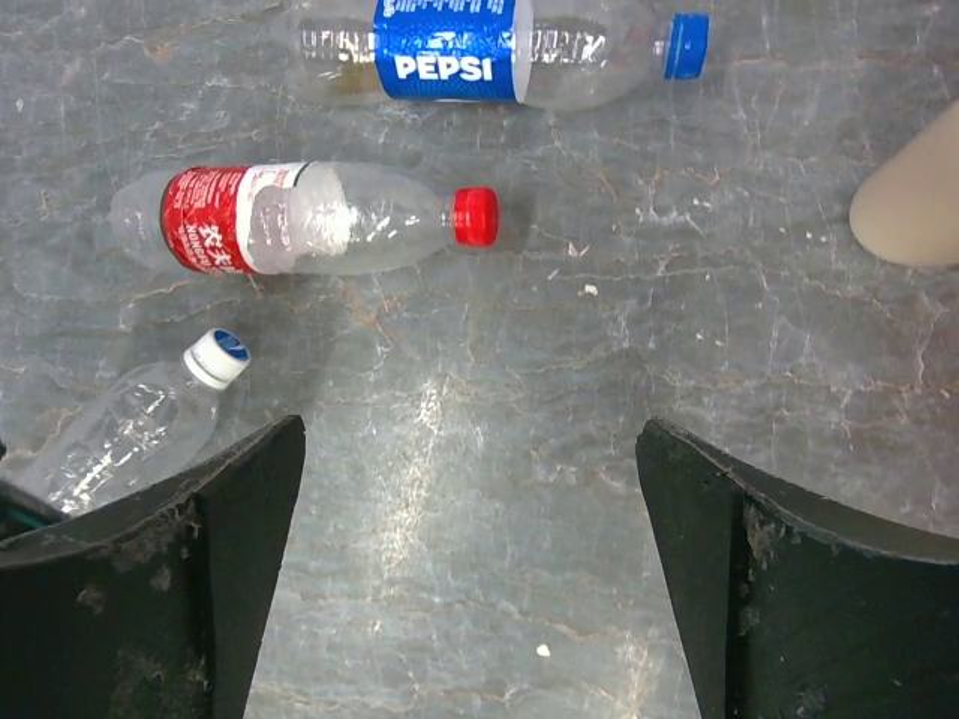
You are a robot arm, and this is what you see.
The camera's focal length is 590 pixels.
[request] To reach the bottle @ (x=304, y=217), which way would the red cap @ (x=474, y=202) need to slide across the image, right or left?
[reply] left
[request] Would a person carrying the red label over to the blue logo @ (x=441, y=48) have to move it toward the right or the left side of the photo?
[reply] right
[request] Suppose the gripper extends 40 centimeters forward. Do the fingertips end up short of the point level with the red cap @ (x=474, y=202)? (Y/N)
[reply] N
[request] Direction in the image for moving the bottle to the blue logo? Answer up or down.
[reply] up
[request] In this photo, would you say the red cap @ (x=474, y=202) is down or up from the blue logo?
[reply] down
